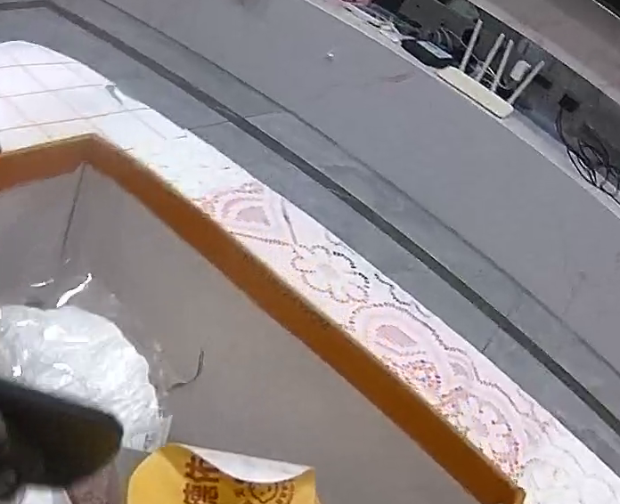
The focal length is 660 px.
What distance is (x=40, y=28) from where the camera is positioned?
5.275 ft

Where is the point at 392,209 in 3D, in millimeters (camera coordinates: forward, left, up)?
(1563, -193, 102)

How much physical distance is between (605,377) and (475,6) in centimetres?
99.0

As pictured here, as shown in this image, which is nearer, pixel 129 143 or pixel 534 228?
pixel 129 143

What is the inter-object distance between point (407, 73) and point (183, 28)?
0.675 m

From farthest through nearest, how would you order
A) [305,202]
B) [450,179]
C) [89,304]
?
[450,179] → [305,202] → [89,304]

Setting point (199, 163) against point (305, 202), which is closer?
point (199, 163)

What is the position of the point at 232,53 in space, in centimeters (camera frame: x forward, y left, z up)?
(178.9, 19.9, 55.2)

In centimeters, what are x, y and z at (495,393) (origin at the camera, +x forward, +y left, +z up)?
(43.4, -12.7, -9.1)

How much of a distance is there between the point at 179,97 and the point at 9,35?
475mm

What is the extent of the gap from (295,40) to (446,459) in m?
1.614

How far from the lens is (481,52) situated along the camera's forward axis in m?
1.652

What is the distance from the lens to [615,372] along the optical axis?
59.02 inches

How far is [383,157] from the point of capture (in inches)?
65.67

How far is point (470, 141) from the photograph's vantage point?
1546 millimetres

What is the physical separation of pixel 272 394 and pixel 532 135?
1.461 metres

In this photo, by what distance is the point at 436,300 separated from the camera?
1344mm

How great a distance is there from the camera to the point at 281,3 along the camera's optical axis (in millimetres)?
1669

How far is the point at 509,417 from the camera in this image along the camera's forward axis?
1.379 ft

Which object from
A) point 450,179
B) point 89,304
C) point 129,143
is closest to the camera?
point 89,304

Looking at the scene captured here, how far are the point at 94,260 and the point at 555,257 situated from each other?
142.9 centimetres

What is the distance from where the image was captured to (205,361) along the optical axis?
0.236m

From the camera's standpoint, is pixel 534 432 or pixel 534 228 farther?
pixel 534 228
